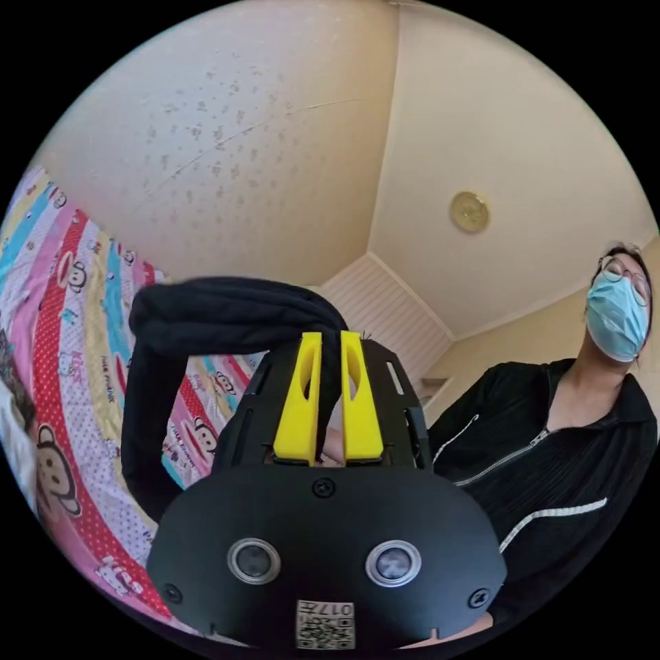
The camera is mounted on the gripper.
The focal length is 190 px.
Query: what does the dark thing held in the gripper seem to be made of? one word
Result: fabric
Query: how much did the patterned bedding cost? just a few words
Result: can't tell from the photo
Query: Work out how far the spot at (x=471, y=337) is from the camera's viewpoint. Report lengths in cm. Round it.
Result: 266 cm or so.
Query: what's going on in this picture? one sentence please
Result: a black gripper with yellow fingers is holding a dark piece of fabric in a room with a colorful cartoon-print sheet, while a person in a face mask and glasses is off to the right.
